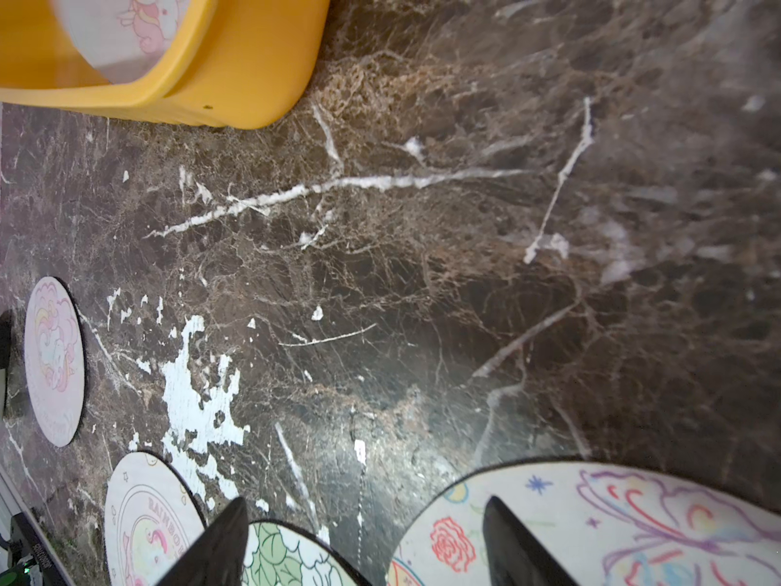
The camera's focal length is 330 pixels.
left/right shift for the coaster located at (55, 371): 13.7 in left
forward reach from fingertips to the coaster located at (55, 371): 8.9 in
